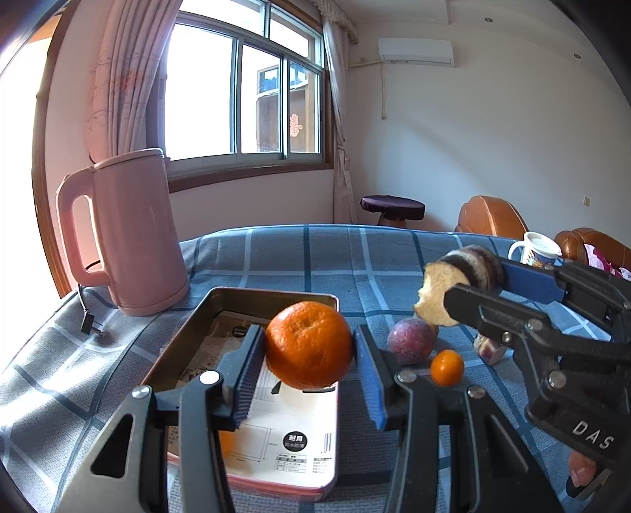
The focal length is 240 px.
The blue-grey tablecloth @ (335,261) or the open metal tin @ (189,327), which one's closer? the open metal tin
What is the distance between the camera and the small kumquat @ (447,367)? about 182 mm
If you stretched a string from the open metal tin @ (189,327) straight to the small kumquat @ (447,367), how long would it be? about 249 mm
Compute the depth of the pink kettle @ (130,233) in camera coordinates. about 253 mm
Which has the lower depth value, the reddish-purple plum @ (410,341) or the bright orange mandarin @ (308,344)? the bright orange mandarin
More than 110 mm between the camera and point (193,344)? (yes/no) yes
